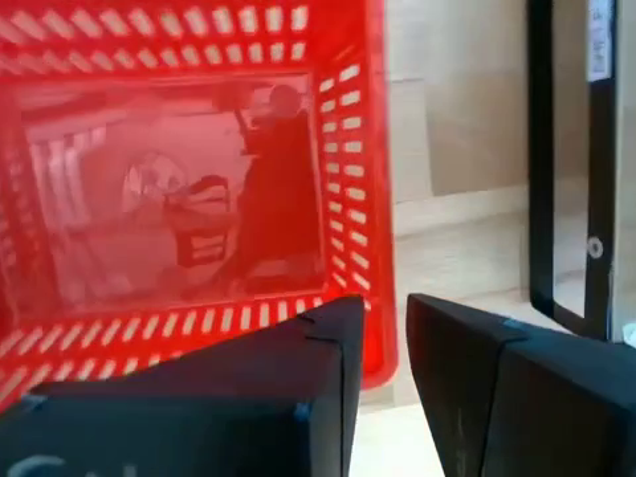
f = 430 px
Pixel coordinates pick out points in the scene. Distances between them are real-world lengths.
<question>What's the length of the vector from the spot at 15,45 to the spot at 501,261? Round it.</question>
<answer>My estimate is 0.21 m.</answer>
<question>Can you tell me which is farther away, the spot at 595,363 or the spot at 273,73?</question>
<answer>Farther: the spot at 273,73</answer>
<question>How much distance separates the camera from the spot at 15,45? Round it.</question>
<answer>0.15 m, roughly.</answer>
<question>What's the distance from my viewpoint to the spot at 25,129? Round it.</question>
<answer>That's 0.17 m.</answer>
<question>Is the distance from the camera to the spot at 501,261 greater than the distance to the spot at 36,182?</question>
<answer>Yes.</answer>
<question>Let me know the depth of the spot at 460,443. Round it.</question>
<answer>0.07 m from the camera.</answer>
